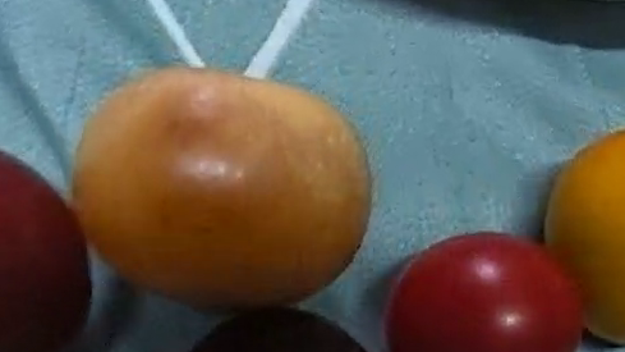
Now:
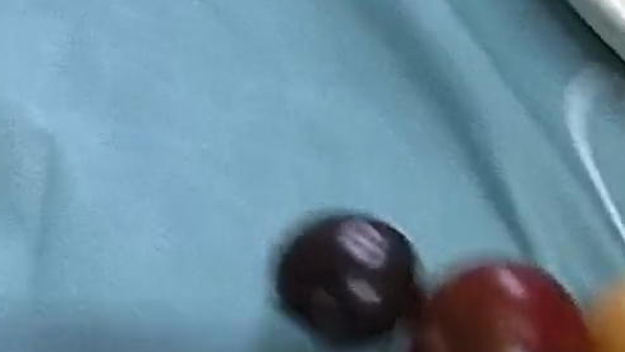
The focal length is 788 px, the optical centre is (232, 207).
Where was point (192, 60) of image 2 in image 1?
out of view
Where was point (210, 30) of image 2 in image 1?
out of view
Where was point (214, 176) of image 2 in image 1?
out of view
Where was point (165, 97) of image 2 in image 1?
out of view
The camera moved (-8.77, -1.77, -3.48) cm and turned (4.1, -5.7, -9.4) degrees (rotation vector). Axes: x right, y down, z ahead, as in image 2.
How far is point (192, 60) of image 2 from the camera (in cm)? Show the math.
In image 1: out of view, so can't triangulate
Estimated depth ≈ 19.6 cm
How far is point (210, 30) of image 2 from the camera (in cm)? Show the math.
In image 1: out of view, so can't triangulate
Estimated depth ≈ 20.0 cm
